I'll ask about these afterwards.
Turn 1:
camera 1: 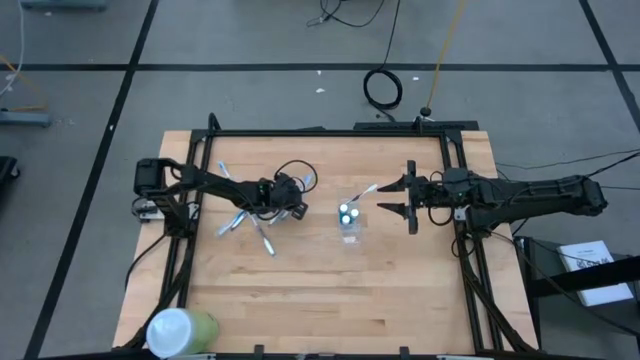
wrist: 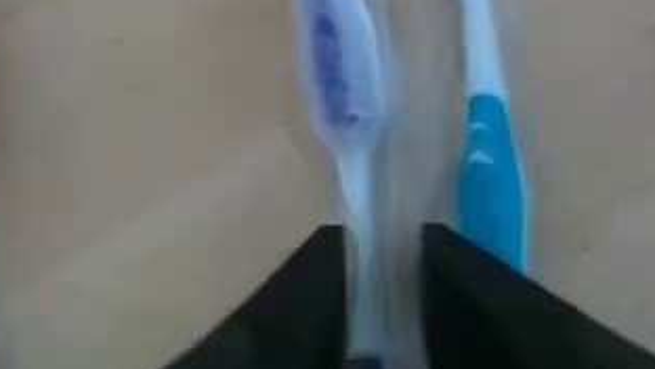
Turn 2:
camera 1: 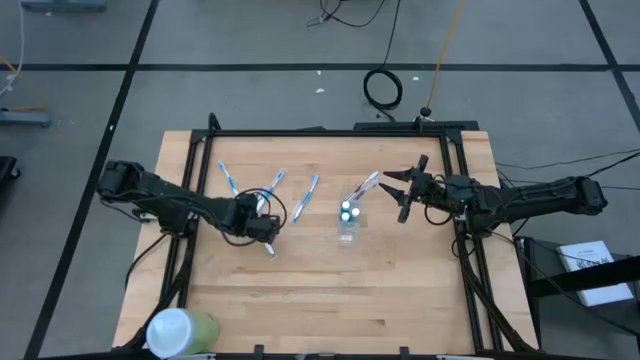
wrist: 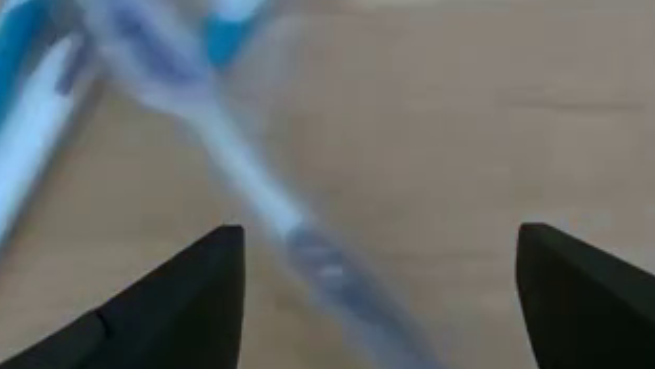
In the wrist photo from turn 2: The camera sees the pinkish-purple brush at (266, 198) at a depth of 159 mm.
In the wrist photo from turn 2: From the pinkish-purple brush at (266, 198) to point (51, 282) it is 54 mm.
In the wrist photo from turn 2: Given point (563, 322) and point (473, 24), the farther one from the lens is point (473, 24).
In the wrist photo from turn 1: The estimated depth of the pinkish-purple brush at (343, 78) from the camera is 123 mm.
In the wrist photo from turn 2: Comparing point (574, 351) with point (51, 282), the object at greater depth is point (51, 282).
